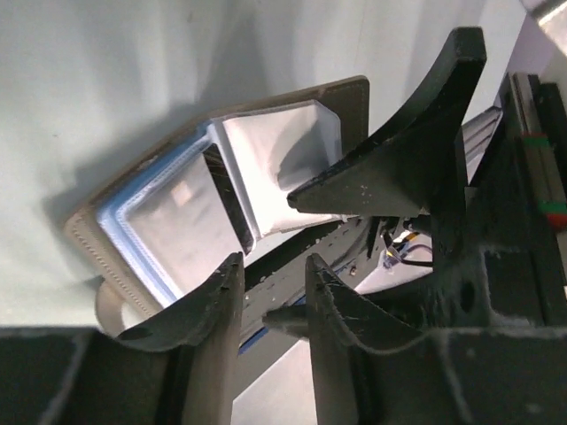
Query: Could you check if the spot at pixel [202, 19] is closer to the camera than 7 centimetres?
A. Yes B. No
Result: B
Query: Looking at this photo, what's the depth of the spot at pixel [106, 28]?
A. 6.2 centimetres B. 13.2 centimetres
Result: B
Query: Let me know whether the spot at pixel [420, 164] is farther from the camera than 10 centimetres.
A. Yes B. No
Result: A
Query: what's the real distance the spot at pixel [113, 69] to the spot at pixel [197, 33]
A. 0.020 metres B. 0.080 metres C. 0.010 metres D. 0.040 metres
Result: D
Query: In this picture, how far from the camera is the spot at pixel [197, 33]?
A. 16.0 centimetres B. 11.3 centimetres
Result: A
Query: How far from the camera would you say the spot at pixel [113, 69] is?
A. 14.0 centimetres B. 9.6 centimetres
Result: A
